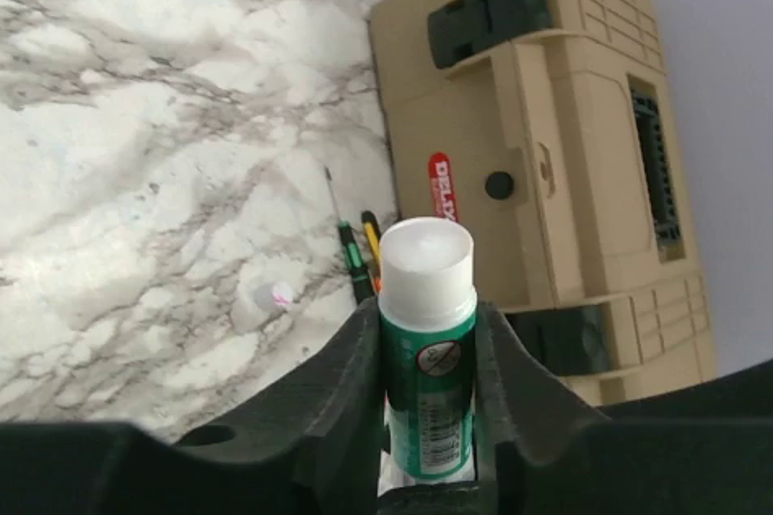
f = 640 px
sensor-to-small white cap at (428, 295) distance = 11.8 centimetres
